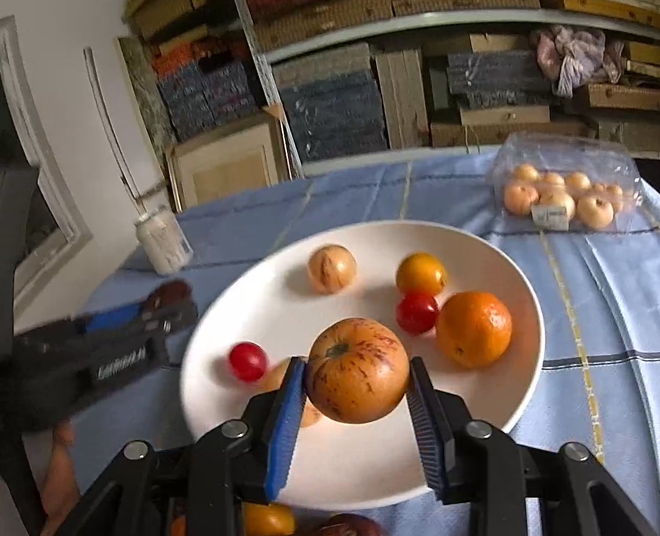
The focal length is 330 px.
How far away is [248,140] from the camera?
1.275 m

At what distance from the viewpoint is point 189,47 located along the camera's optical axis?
124.3 cm

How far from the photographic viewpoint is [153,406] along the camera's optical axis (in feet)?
0.825

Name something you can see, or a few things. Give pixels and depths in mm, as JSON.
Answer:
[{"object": "speckled orange-yellow tomato", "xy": [358, 369], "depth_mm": 107}, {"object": "plate", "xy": [517, 388], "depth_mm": 147}]

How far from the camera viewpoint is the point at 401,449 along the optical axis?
164mm

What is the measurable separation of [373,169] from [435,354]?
1.285 ft

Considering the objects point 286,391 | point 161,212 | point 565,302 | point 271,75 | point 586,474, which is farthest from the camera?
point 271,75

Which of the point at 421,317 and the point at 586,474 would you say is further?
the point at 421,317

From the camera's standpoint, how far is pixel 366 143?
1278mm

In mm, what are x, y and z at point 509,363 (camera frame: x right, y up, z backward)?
(106, -57, -171)

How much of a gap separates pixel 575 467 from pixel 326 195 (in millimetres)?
486

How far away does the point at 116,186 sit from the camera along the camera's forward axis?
126.0 cm

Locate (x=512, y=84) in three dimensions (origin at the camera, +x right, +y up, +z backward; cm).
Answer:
(63.7, 67.8, -93.0)

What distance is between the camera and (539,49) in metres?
0.812

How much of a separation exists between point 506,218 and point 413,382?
29.5 cm

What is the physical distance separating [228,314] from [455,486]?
253 millimetres

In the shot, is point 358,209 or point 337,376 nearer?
point 337,376

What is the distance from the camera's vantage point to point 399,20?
91.5 centimetres
